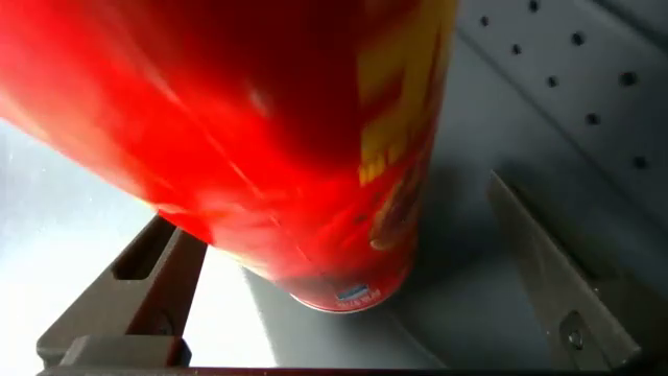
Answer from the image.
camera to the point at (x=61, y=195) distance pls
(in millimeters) That's 211 mm.
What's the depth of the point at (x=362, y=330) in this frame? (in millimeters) Close to 151 mm.
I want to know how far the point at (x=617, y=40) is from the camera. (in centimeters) I'd say 12.7 cm.
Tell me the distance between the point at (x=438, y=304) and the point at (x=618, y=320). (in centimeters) Around 8.9 cm, point to point.
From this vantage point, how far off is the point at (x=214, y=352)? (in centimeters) The point at (x=214, y=352) sits about 15.7 cm away.
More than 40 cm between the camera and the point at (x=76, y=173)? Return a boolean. false
